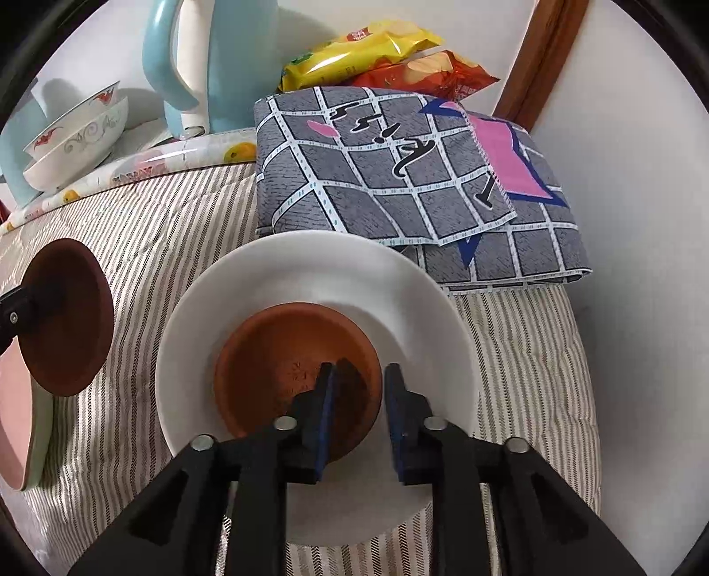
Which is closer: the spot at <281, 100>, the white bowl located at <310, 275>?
the white bowl located at <310, 275>

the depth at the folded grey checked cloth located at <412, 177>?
approx. 182 mm

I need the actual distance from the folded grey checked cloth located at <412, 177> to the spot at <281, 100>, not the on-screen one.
approx. 121 mm

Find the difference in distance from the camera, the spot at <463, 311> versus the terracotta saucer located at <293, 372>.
approx. 62 mm

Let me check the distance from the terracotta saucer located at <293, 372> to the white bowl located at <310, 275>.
approx. 45 mm

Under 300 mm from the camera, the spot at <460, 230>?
yes

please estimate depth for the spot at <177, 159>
approx. 187 mm

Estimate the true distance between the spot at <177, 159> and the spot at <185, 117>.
approx. 49 mm

